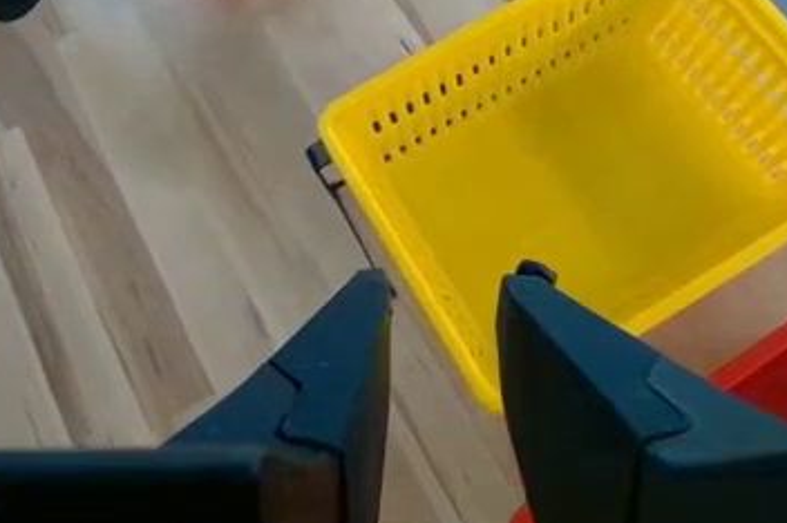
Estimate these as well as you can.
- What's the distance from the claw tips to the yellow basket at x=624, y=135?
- 21.9cm
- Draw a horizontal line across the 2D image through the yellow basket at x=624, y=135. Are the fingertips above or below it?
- below
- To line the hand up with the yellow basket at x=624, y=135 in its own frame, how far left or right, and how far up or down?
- 9.3cm right; 3.5cm down
